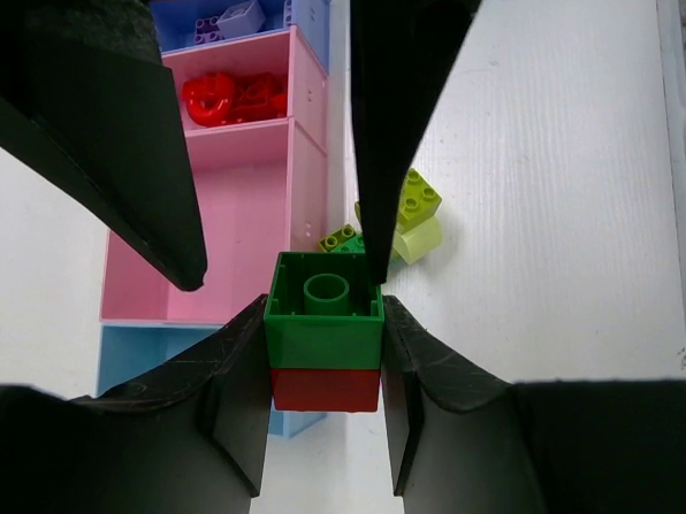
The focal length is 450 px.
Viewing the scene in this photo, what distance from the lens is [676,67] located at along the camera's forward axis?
12.58 inches

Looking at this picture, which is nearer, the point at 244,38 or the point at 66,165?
the point at 66,165

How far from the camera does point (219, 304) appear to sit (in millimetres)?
402

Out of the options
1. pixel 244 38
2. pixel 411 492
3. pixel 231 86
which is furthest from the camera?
pixel 231 86

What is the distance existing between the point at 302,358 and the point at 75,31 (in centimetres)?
9.2

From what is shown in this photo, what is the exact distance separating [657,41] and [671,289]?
0.182m

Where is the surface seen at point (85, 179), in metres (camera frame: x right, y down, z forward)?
(-0.053, -0.016, 0.092)

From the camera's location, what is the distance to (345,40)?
40.5cm

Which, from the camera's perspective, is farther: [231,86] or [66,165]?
[231,86]

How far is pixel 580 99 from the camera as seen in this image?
0.337 meters

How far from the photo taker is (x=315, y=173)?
371mm

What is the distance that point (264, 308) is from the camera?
0.130 metres

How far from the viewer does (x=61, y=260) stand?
0.471m

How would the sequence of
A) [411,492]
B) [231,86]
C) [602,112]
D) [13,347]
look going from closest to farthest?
[411,492], [602,112], [231,86], [13,347]

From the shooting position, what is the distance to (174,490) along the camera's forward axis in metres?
0.064

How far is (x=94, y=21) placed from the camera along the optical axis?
0.092m

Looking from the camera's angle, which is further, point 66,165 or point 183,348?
point 183,348

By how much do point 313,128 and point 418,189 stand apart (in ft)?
0.379

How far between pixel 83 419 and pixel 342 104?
38.6 centimetres

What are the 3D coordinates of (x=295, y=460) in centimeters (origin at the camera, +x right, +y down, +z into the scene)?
(-3.9, 16.5, 36.3)

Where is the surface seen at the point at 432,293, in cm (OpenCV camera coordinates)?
(6.9, 2.8, 34.9)

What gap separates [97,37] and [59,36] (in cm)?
1.1

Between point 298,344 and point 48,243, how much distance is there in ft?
1.543
